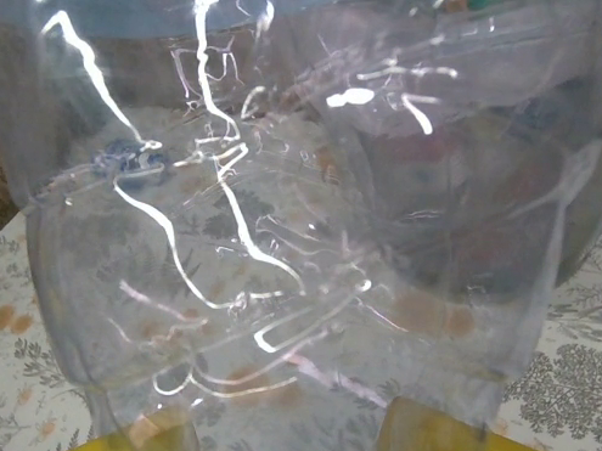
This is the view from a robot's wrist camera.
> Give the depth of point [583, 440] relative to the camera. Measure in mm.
It's roughly 349 millimeters from the lens.
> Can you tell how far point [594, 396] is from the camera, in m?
I'd say 0.367 meters.
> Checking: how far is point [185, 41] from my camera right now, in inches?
Looks like 8.3 inches.
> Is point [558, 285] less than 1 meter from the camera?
Yep
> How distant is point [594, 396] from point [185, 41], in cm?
About 38.4 centimeters, straight-line.
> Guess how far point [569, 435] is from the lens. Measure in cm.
Point [569, 435] sits about 35.2 centimeters away.
